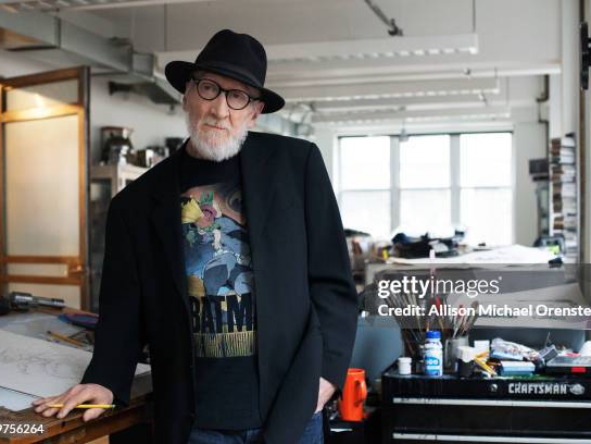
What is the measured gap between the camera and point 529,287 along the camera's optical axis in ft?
11.4

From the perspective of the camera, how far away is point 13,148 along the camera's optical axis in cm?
650

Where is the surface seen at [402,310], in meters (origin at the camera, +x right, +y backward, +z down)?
(0.45, -3.02, 0.37)

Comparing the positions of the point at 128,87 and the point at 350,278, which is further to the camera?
the point at 128,87

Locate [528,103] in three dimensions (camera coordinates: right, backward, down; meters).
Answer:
(4.31, -13.33, -2.18)

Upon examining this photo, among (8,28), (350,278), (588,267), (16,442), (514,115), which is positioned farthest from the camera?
(514,115)

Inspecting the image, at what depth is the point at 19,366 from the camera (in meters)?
2.00

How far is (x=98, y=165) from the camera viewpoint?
720 centimetres

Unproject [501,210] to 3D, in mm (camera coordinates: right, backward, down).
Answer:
(4468, -15660, -247)

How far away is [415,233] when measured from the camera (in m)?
5.32

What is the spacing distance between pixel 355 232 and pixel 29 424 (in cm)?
698

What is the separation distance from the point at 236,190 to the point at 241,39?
392mm

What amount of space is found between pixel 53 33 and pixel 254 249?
5168 millimetres

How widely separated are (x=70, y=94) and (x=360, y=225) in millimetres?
10871

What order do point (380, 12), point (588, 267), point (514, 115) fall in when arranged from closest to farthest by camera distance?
1. point (588, 267)
2. point (380, 12)
3. point (514, 115)

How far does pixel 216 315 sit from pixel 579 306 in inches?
83.4

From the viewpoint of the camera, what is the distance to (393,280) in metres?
3.32

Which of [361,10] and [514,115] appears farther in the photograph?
[514,115]

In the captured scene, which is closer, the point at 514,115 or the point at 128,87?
the point at 128,87

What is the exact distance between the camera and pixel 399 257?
5.08 m

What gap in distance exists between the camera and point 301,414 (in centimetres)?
174

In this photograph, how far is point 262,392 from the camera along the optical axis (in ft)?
5.69

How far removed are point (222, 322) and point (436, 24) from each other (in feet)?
21.9
